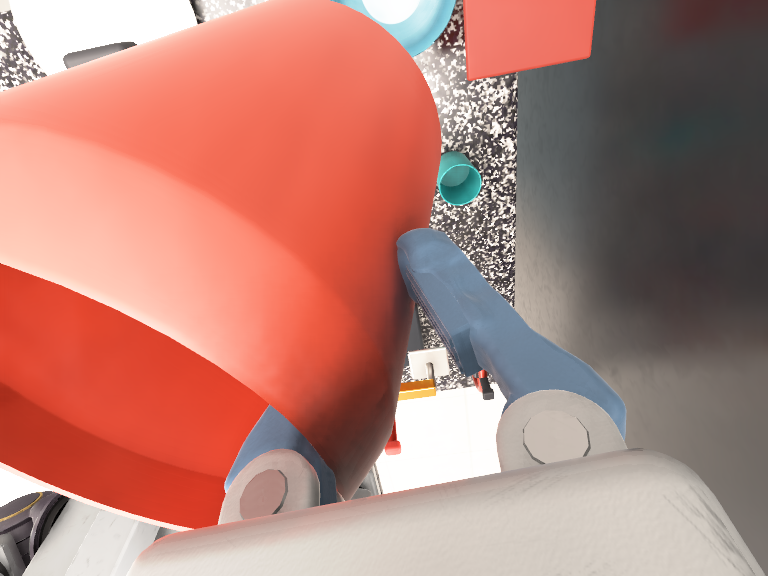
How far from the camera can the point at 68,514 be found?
0.510m

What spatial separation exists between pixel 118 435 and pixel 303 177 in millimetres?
138

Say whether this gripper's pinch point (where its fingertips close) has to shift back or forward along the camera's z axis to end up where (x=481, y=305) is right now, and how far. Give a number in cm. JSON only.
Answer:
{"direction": "back", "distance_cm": 3.5}

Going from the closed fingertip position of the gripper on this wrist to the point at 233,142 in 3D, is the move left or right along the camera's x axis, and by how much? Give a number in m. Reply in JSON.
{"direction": "left", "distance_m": 0.034}

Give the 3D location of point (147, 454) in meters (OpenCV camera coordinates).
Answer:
(-0.093, 0.065, 0.158)

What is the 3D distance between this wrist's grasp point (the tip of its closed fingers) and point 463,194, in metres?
0.617

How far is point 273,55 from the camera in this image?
11.5 cm

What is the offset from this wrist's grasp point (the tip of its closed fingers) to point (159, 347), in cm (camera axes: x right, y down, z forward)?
(-10.6, 3.4, 6.1)

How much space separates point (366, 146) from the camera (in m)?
0.115

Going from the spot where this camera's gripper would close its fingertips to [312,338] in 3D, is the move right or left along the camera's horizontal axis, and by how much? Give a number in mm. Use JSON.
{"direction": "left", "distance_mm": 17}

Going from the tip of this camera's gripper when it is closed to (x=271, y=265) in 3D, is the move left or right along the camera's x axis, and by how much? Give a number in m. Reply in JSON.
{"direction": "left", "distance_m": 0.024}

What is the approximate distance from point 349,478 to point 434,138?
15.3 centimetres

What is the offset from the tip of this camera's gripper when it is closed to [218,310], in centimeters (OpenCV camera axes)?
(-3.0, 1.0, -5.8)

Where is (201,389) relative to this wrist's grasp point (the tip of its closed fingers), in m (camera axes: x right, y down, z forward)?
(-0.087, 0.053, 0.060)

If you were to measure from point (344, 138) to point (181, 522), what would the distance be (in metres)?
0.138

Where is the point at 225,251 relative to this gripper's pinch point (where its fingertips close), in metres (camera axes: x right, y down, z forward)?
(-0.030, 0.000, -0.056)

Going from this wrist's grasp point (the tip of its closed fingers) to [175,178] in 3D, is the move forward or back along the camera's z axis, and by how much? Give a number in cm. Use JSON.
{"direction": "back", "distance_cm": 5.6}

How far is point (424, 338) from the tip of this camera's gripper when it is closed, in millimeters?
855

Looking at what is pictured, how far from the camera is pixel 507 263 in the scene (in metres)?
0.849

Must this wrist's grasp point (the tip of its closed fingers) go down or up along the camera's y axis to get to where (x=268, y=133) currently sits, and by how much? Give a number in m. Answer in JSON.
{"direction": "up", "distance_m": 0.027}
